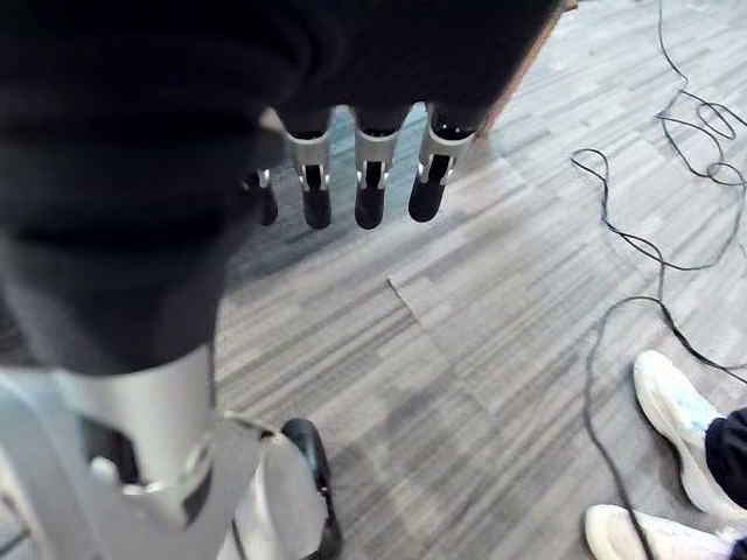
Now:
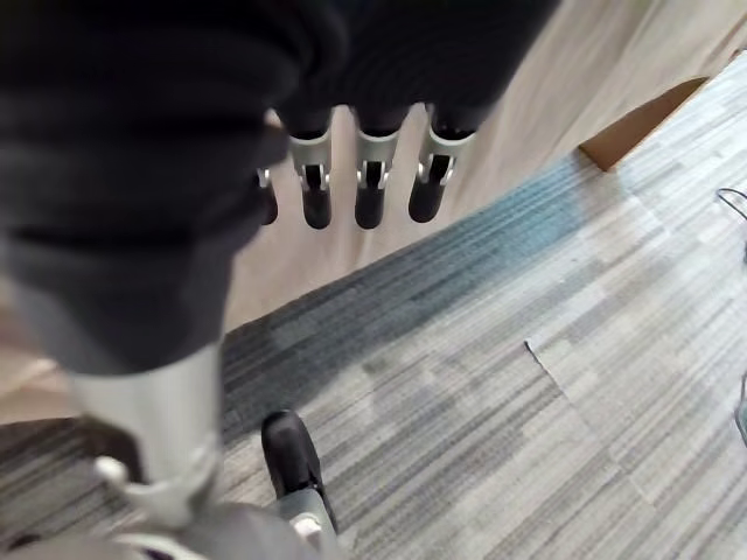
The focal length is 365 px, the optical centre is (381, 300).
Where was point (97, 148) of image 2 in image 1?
[226, 117]
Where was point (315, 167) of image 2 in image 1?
on the gripper
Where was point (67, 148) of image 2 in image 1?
[198, 117]
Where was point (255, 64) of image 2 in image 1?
on the gripper
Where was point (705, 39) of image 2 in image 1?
out of view
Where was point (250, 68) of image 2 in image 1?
on the gripper
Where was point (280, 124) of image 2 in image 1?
on the gripper
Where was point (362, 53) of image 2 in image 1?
on the gripper
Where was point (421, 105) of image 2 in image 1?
on the gripper
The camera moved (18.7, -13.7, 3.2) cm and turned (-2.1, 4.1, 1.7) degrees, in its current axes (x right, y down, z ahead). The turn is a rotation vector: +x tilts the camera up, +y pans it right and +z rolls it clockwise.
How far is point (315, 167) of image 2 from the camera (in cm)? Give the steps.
In image 1: it moves with the camera, so can't triangulate
Estimated depth ~ 14.5 cm
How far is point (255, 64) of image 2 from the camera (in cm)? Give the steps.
In image 1: it moves with the camera, so can't triangulate
Estimated depth ~ 7.5 cm
